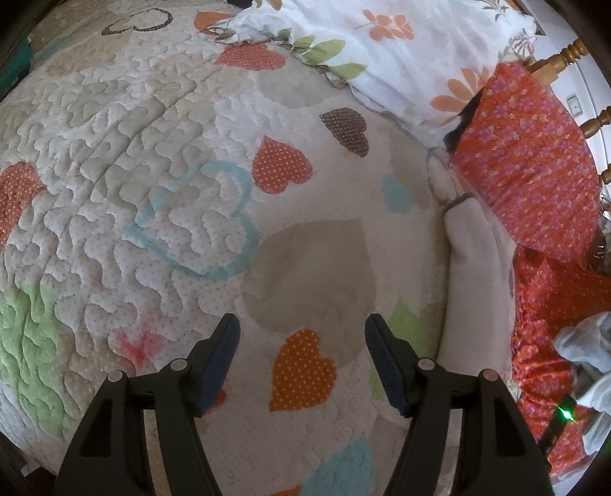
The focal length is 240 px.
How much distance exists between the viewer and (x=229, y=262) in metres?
0.152

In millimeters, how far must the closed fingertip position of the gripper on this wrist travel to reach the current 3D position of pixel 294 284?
41

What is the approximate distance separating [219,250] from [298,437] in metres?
0.144

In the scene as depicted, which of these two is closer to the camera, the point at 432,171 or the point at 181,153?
the point at 181,153

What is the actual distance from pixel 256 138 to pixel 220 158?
0.141 ft

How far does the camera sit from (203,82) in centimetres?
17.3

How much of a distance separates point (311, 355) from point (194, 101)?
0.238 metres

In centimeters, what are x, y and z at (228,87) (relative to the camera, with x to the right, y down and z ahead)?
(-7.5, -17.3, 18.7)

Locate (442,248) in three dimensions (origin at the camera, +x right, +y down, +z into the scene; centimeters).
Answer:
(18.3, -0.9, 26.8)

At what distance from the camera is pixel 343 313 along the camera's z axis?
7.04 inches

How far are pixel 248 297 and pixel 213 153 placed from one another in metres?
0.117

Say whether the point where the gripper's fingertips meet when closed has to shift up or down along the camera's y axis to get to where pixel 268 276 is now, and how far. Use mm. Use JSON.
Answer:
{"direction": "up", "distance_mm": 21}

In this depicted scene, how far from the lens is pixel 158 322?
0.116 metres

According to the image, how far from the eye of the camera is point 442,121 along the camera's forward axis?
0.293 m

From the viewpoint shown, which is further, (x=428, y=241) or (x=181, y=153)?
(x=428, y=241)

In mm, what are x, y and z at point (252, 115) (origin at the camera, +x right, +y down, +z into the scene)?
(-48, -135, 193)

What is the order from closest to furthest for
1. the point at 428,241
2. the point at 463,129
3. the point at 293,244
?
the point at 293,244 < the point at 428,241 < the point at 463,129

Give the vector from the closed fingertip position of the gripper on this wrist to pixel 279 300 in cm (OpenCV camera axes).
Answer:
(-1.6, -0.4, 2.9)

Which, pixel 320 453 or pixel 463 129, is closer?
pixel 320 453

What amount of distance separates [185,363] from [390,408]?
187 millimetres

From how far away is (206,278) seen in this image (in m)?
0.141

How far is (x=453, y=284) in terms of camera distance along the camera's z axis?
0.228 metres

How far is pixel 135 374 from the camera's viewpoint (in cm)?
9.7

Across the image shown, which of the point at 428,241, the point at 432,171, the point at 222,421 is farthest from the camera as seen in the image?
the point at 432,171

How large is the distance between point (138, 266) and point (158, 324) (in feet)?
0.123

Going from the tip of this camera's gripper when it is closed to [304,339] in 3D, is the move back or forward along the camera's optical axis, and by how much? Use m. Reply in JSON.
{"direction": "forward", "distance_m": 0.027}

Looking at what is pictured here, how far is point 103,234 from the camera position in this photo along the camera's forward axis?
0.111 metres
